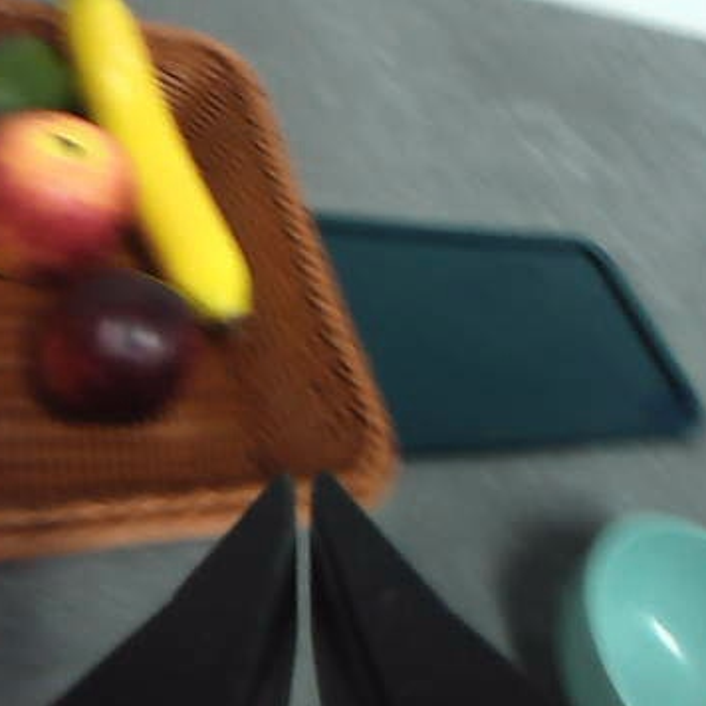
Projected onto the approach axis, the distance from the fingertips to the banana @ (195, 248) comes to 27.6 cm.
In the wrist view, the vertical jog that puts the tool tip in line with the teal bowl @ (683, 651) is 23.8 cm down.
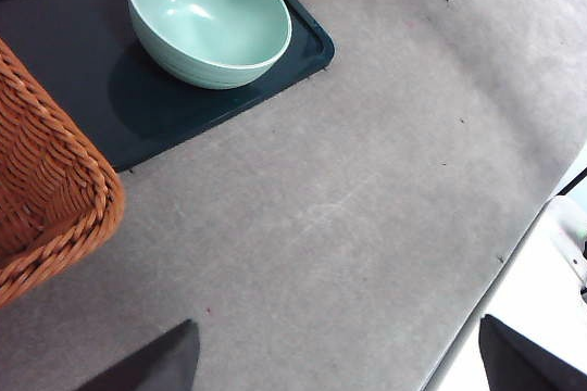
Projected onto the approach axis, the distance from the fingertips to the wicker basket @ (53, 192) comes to 16.1 cm.
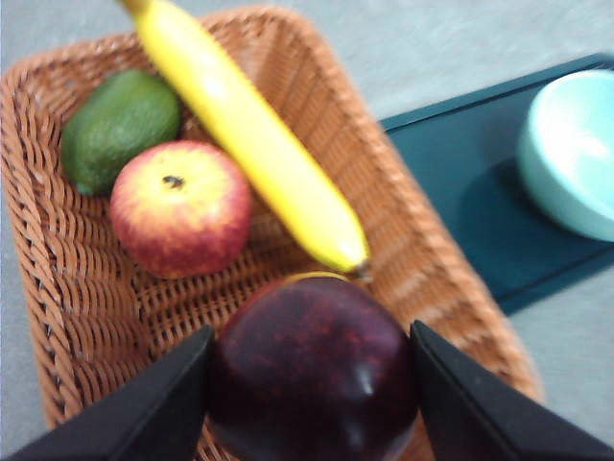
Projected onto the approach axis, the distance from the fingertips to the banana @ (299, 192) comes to 12.8 cm.
